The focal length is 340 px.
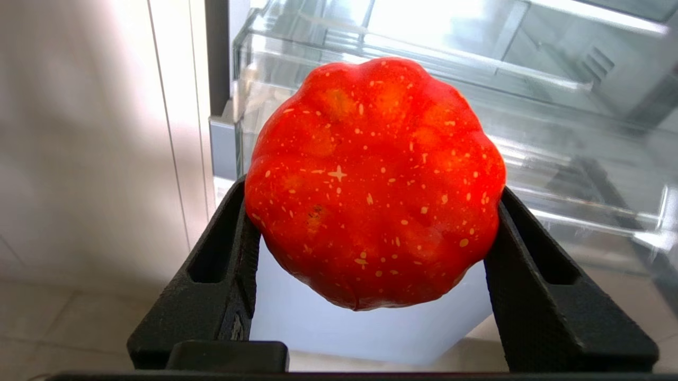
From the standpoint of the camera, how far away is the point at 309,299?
756mm

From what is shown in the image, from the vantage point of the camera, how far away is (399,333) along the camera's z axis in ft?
2.835

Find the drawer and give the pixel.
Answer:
(476,79)

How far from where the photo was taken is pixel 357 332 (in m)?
0.875

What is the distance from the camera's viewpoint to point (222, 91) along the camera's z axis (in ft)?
1.655

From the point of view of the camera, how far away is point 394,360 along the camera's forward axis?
3.326 ft

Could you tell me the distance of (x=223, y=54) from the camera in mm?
479

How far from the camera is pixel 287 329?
891mm

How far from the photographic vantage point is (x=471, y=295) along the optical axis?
2.348ft
